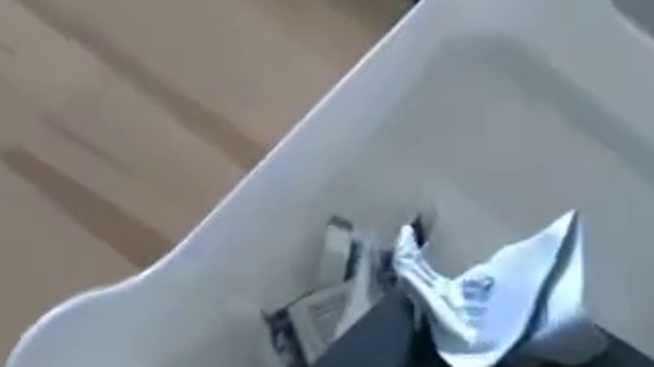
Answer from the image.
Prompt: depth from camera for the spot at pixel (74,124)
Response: 8.5 in

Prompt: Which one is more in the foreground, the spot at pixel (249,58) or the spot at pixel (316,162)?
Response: The spot at pixel (316,162)

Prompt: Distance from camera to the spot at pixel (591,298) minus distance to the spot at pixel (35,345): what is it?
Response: 3.6 in

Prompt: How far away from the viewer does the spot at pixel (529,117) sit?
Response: 9.0 in

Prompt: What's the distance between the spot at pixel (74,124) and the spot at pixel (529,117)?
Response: 5.9 in

